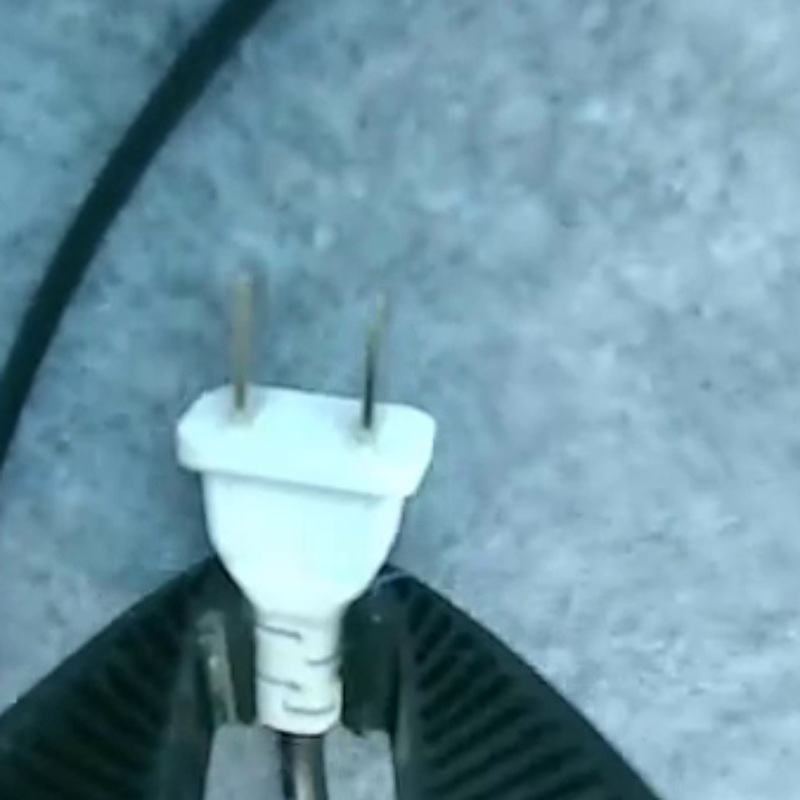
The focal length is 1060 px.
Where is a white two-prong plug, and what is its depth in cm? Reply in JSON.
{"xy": [308, 472], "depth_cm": 10.1}
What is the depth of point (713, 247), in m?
0.11
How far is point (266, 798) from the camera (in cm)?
13.1
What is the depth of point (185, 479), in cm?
11.8
